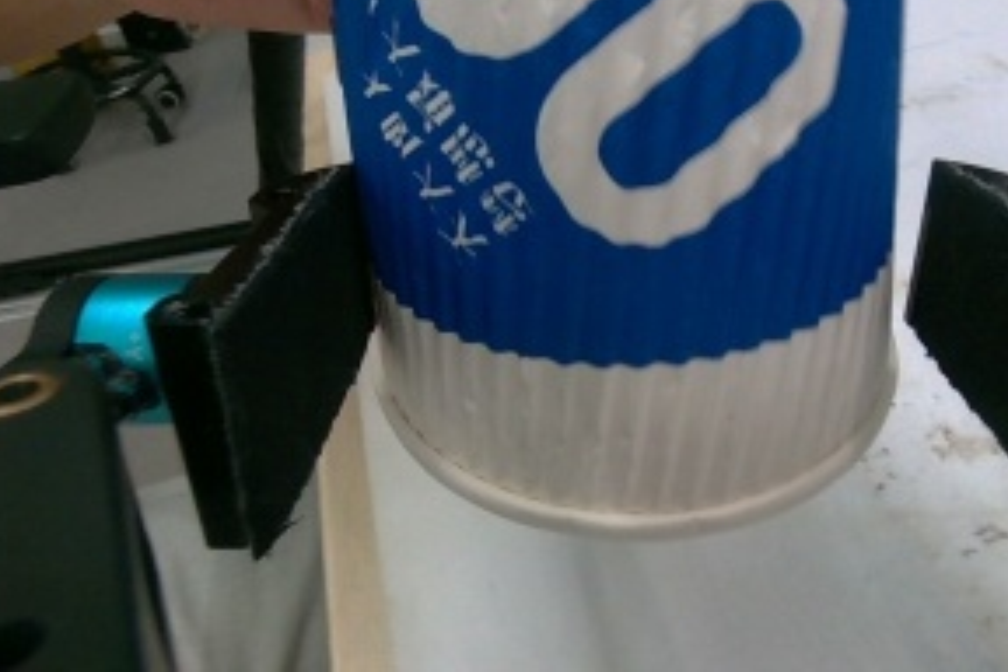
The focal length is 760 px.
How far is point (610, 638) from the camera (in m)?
0.19
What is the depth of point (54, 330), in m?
0.08
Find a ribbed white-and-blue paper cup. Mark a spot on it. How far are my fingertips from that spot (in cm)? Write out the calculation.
Where the fingertips would meet: pixel (640, 295), depth ≈ 11.2 cm
Ribbed white-and-blue paper cup: pixel (621, 12), depth ≈ 7.2 cm
Forward = object depth − fingertip depth = 7.2 − 11.2 = -4.0 cm
Right of the fingertips ≈ -0.5 cm
Down from the fingertips ≈ -2.9 cm
Distance = √(forward² + right² + down²) = √((-4.0)² + (-0.5)² + (-2.9)²) = 5.0 cm
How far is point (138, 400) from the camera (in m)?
0.08
